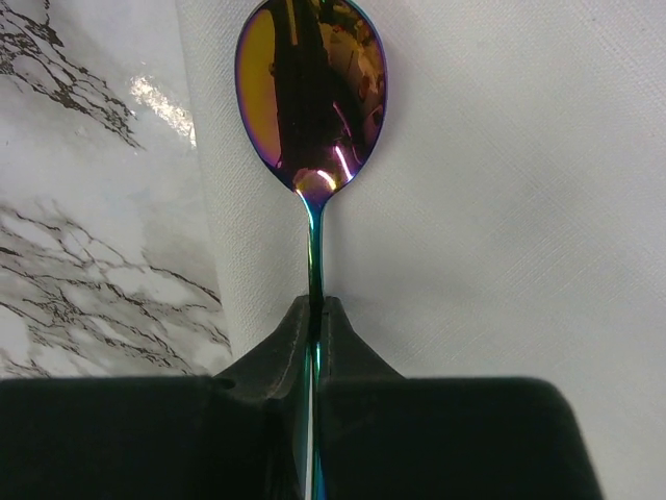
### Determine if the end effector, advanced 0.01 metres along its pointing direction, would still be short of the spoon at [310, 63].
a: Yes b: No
a

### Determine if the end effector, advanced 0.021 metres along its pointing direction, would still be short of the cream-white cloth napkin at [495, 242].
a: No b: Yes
a

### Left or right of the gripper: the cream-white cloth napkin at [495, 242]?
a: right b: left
a

